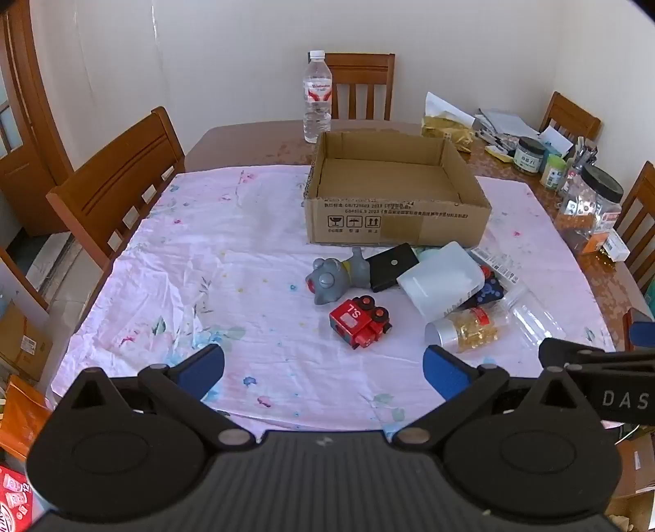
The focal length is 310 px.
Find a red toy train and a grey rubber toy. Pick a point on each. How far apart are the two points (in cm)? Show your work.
Red toy train: at (360, 322), depth ≈ 30.6 cm
Grey rubber toy: at (330, 279), depth ≈ 33.6 cm
Gap across the image ≈ 5.2 cm
Depth gap = 33.6 - 30.6 = 3.0 cm
Distance = √(gap across the image² + depth gap²) = √(5.2² + 3.0²) = 6.0 cm
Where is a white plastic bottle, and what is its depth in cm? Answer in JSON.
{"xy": [317, 80], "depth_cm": 55.2}
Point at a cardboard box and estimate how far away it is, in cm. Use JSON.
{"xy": [376, 187], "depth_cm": 49.7}
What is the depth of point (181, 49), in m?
1.040
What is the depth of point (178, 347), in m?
0.314
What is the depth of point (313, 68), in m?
0.540
